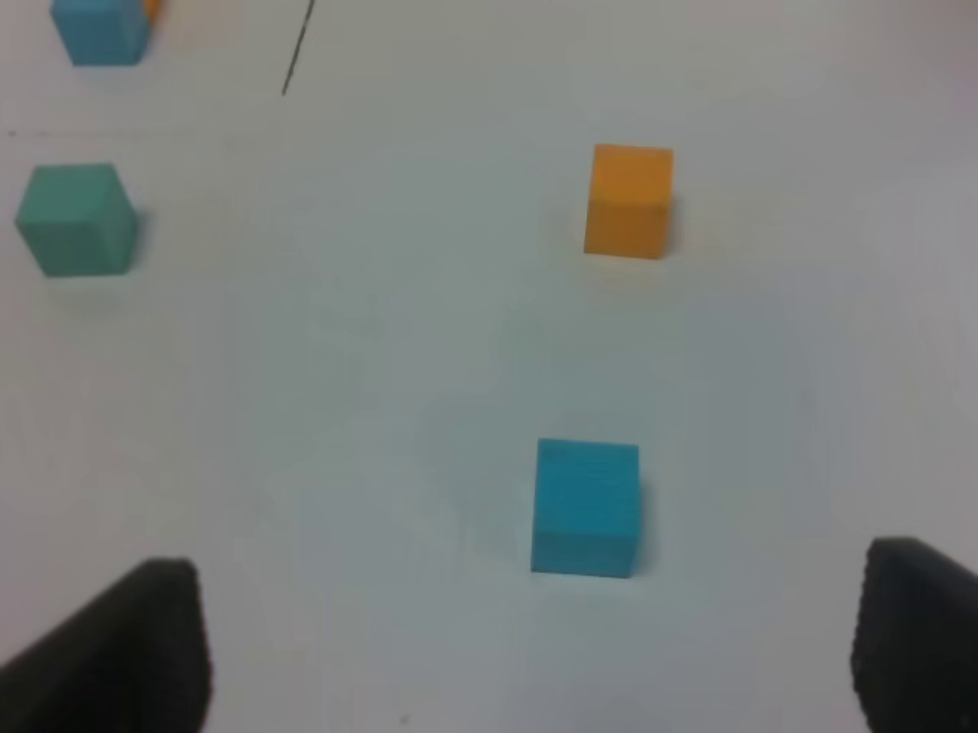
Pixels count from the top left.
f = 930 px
The teal-green cube seen at (78,219) lies at roughly 458 mm from the camera.
Edge to edge, the teal-green cube seen at (78,219) spans 61 mm.
From the lens, the orange cube seen at (630,200) is about 462 mm away.
A gripper closing on the orange cube seen at (630,200) needs an opening of about 41 mm.
The blue cube seen at (584,507) has a depth from the camera of 361 mm.
